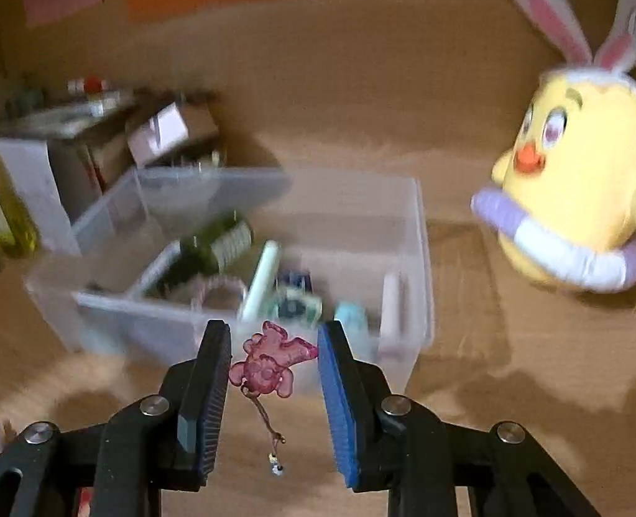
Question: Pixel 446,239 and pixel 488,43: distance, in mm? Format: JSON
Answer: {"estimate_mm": 191}

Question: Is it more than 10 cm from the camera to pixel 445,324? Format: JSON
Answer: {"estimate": true}

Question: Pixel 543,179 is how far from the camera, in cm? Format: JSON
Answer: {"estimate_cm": 23.6}

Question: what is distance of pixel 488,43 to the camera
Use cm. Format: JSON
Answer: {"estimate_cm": 29.0}

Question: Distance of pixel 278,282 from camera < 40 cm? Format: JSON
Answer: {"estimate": true}

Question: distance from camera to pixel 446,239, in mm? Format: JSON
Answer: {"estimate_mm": 351}

